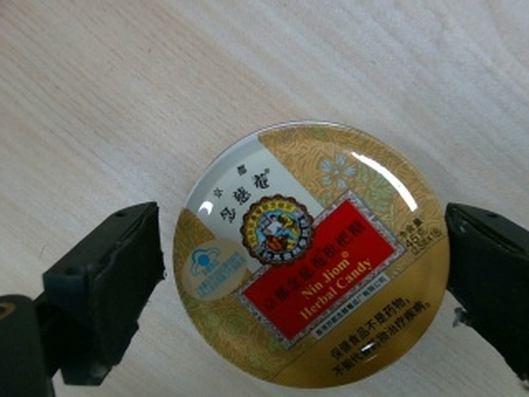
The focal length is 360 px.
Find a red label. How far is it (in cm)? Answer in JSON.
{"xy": [305, 288], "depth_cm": 9.1}
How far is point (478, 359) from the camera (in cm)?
11.5
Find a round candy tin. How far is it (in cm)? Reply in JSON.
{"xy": [309, 250], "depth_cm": 8.9}
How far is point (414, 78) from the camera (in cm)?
10.3
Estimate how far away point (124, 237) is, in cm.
7.6
